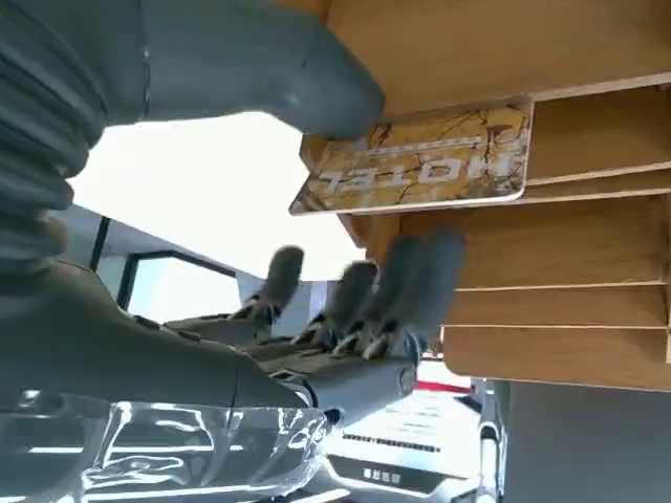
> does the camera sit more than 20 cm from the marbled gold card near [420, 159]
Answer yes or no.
No.
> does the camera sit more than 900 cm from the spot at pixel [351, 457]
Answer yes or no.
No.
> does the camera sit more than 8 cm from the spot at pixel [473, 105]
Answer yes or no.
Yes.
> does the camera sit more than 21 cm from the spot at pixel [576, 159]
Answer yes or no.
No.
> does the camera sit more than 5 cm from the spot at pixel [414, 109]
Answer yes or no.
Yes.
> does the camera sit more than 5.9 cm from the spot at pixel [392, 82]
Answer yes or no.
Yes.
